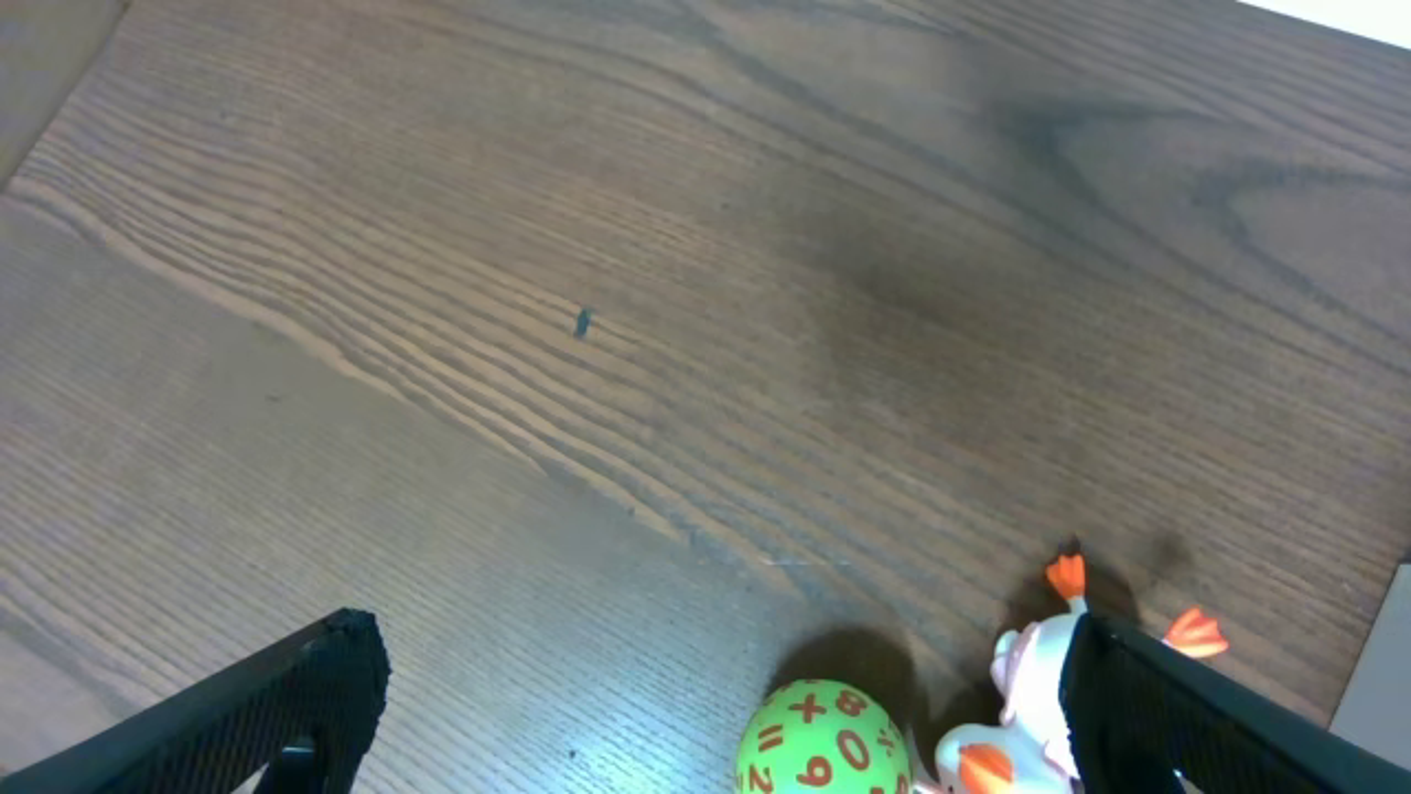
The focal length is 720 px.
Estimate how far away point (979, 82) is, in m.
0.357
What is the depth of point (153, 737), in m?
0.061
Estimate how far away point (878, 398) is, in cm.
33.1
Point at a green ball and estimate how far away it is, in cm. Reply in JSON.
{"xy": [821, 746], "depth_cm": 25.1}
